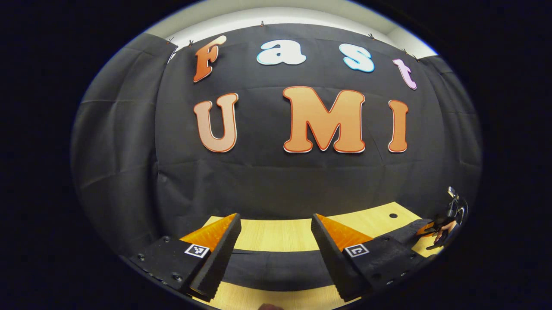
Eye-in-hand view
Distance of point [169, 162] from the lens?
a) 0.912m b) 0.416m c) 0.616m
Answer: c
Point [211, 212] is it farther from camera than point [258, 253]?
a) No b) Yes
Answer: b
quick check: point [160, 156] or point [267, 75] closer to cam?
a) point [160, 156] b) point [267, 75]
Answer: b
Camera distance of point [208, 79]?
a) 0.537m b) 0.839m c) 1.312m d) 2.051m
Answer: a
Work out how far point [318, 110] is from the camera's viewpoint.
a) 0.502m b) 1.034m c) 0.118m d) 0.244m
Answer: a
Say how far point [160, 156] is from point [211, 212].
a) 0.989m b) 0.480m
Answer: b
